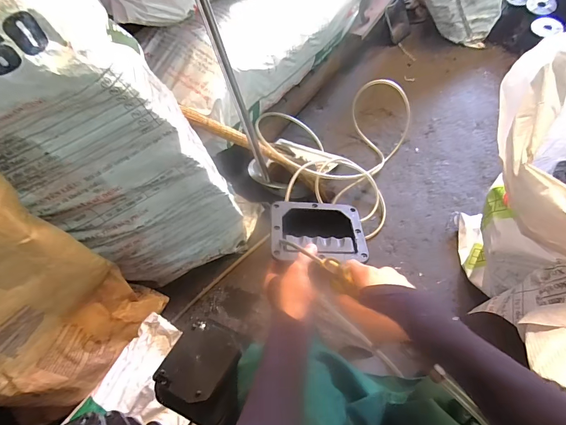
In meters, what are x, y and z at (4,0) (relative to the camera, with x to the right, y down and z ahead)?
(-0.361, -0.275, 0.507)

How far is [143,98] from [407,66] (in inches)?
52.42

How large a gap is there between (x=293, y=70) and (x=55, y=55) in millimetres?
827

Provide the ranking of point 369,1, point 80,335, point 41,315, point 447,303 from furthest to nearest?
point 369,1, point 447,303, point 80,335, point 41,315

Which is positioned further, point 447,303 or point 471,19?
point 471,19

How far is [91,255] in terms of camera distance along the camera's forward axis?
29.87 inches

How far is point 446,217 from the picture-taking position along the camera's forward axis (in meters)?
1.050

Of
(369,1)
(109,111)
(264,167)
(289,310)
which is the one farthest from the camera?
(369,1)

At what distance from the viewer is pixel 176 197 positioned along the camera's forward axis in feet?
2.732

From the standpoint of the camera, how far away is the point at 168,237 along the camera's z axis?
0.940m

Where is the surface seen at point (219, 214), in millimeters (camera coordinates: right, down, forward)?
(-164, 7, 935)

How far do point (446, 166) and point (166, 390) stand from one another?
109.4 cm

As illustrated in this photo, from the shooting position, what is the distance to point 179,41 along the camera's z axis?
108.4 cm

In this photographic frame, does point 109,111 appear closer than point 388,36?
Yes

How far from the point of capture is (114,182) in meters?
0.746

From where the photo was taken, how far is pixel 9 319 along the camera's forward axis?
2.166 ft

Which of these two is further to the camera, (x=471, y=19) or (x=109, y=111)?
(x=471, y=19)

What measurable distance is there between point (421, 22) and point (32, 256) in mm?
2022

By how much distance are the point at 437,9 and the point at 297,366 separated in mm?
1892

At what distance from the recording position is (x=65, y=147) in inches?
26.05

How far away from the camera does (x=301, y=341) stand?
1.322ft

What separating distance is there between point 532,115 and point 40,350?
0.978 metres

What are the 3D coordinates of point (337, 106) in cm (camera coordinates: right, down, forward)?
(23.3, -43.0, 142.4)
